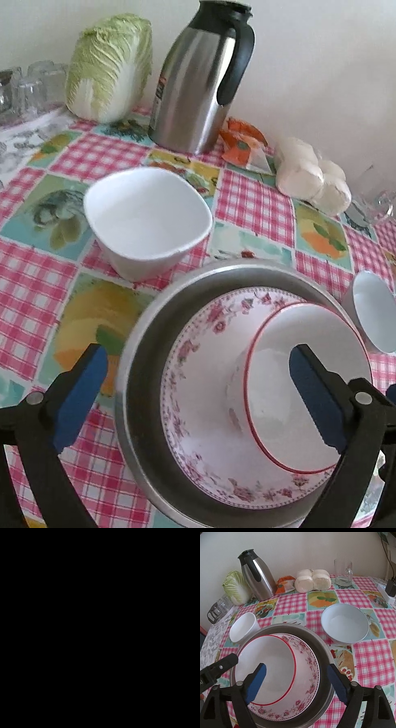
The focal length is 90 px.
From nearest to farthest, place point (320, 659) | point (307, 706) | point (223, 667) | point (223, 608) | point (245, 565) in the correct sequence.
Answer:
point (223, 667) → point (307, 706) → point (320, 659) → point (245, 565) → point (223, 608)

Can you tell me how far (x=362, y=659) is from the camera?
178 millimetres

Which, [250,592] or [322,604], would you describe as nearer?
[322,604]

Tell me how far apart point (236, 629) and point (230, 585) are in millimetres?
265

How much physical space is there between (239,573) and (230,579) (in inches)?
2.41

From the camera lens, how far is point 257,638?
16.0cm

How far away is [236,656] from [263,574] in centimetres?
37.3

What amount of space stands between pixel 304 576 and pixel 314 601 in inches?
4.60

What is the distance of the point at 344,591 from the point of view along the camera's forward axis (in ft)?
1.094

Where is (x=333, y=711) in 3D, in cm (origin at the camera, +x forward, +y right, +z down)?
(12.9, 7.5, 16.6)

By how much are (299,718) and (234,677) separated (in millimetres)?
171

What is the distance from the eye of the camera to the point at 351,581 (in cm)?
33.8

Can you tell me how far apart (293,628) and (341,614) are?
5.11 inches

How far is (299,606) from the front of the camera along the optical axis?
1.090ft

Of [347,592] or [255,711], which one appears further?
[347,592]

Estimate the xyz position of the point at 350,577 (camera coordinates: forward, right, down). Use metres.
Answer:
(0.307, 0.218, -0.224)

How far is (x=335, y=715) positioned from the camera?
12.2 cm

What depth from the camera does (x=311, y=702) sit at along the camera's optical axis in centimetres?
11.2

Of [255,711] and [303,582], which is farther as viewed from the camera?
[303,582]

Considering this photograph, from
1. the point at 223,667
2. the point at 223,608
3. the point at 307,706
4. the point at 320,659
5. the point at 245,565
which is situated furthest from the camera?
the point at 223,608

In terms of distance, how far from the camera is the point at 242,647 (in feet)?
0.679

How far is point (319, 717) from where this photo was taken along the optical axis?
9.2cm

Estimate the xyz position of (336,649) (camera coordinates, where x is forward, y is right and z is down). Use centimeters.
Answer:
(21.2, 9.4, 4.5)
